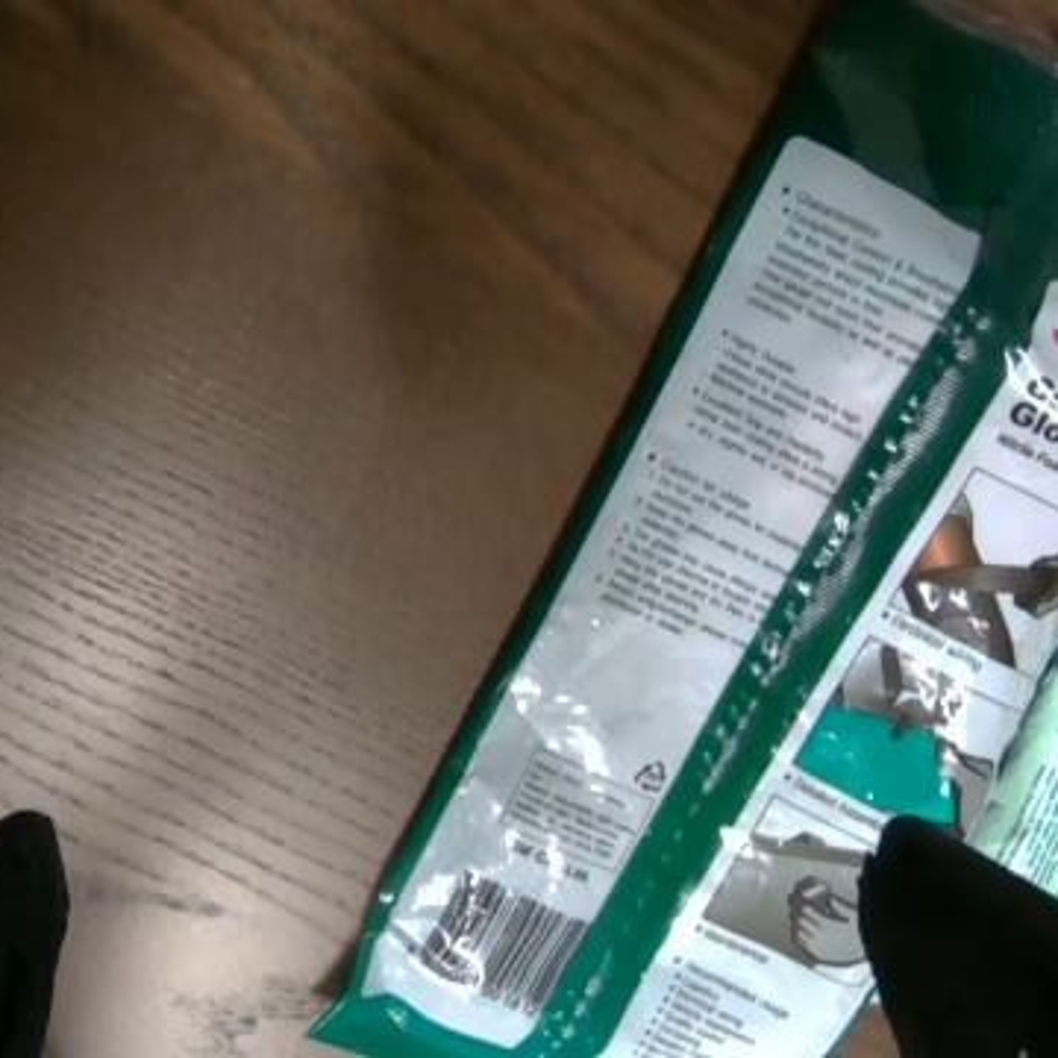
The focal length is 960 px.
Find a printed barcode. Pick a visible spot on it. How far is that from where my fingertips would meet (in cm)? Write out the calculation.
Where the fingertips would meet: at (448, 868), depth ≈ 9.5 cm
Printed barcode: at (504, 941), depth ≈ 25.1 cm
Forward = object depth − fingertip depth = 25.1 − 9.5 = 15.6 cm
Right of the fingertips ≈ 1.3 cm
Down from the fingertips ≈ 7.5 cm
Distance = √(forward² + right² + down²) = √(15.6² + 1.3² + 7.5²) = 17.4 cm
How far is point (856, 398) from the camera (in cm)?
22.6
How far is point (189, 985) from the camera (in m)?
0.261
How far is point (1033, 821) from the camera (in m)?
0.251
